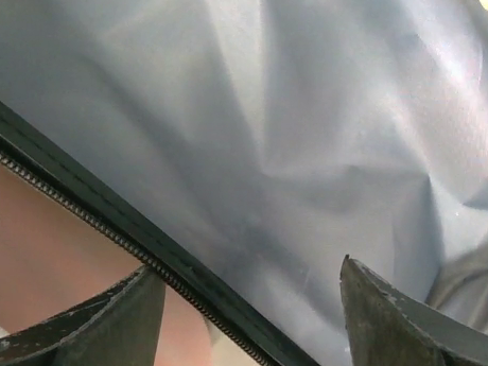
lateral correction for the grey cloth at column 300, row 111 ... Right
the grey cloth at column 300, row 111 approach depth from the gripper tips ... 9 centimetres
